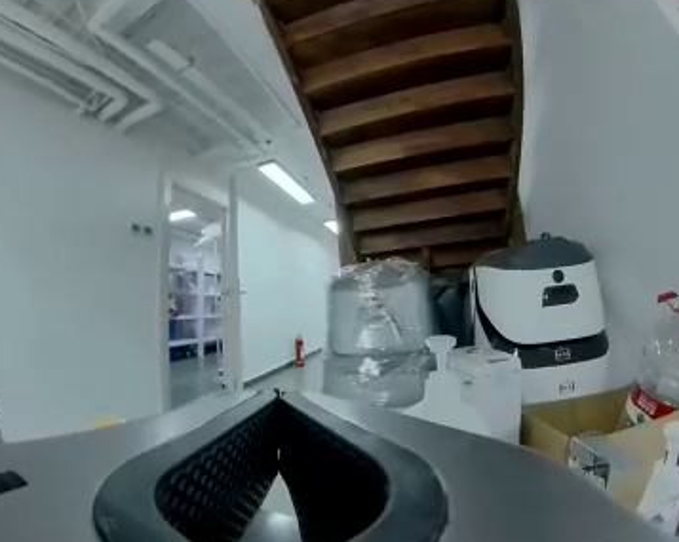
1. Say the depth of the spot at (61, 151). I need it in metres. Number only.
1.149
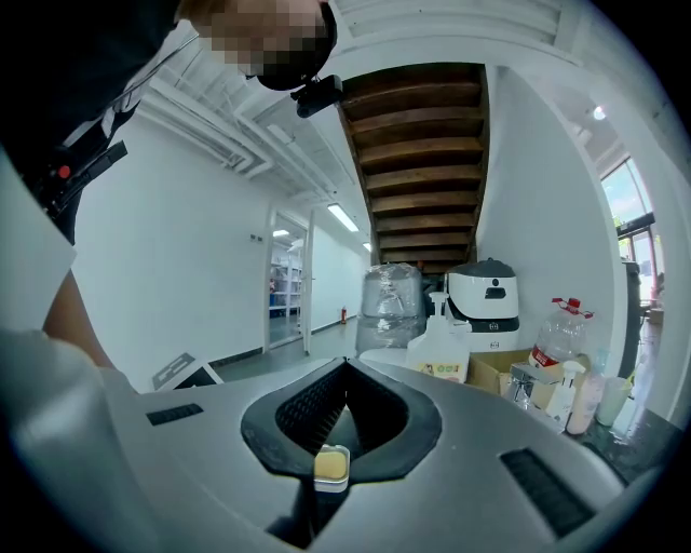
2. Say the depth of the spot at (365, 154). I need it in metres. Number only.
1.312
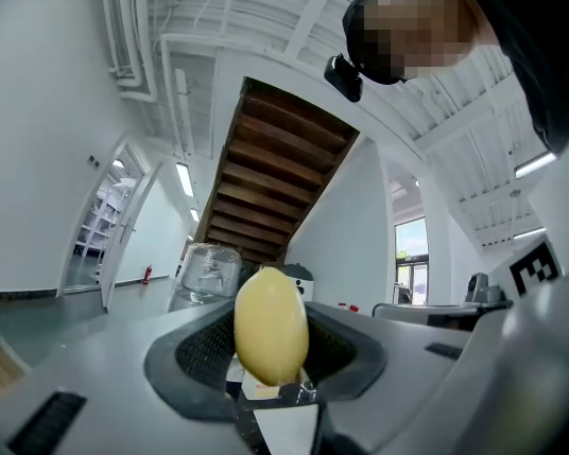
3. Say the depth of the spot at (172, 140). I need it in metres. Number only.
1.749
